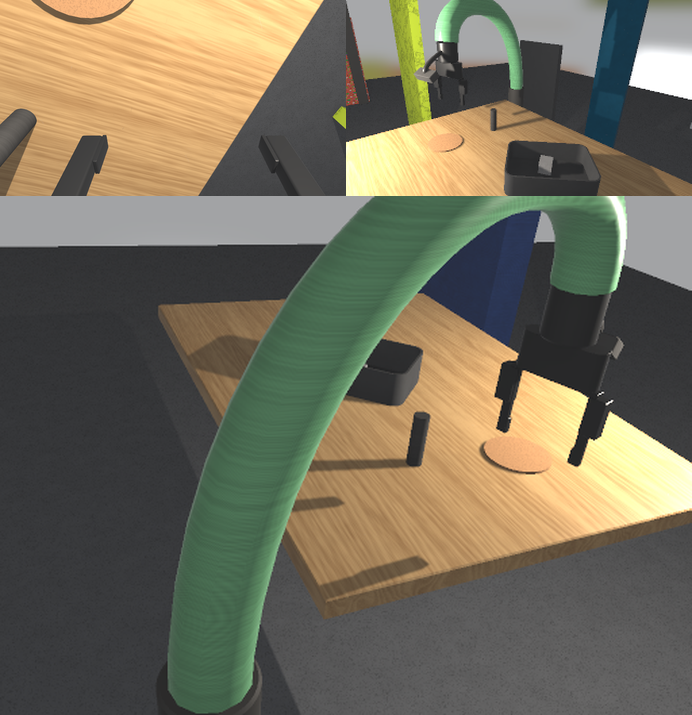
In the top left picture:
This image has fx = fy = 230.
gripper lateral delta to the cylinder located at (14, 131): 14.5 centimeters left.
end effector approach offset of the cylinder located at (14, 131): 5.6 centimeters.
